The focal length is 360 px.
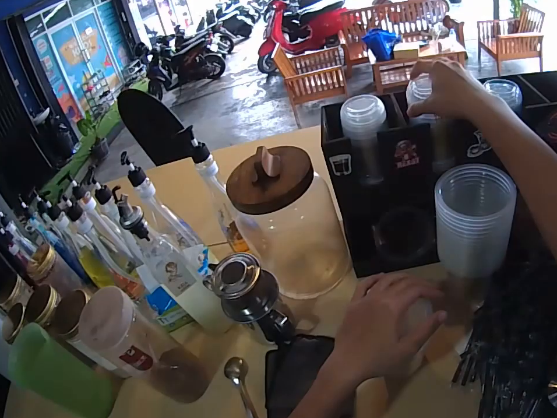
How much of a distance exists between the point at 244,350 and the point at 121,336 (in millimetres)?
219

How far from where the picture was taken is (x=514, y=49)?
10.516 ft

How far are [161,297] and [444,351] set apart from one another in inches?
18.22

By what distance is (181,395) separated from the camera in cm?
49.5

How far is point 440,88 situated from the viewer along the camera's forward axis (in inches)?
14.01

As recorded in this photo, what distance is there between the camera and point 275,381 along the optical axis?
47.9 cm

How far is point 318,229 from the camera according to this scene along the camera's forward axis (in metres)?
0.66

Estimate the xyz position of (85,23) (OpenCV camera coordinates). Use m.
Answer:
(-4.772, -4.007, 6.569)

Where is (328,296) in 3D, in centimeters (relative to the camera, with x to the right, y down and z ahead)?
(7.7, 14.2, 56.5)

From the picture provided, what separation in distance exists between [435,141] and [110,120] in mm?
6058

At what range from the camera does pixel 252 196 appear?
1.525 feet

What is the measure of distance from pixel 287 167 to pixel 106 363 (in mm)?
456

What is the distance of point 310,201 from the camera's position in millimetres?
684

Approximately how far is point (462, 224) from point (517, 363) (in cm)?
20.3

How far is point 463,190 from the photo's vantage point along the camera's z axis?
37.0 cm

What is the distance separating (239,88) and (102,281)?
16.500ft

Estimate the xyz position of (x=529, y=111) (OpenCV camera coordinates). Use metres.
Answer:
(0.329, -0.133, 0.380)

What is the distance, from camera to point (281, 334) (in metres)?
0.52
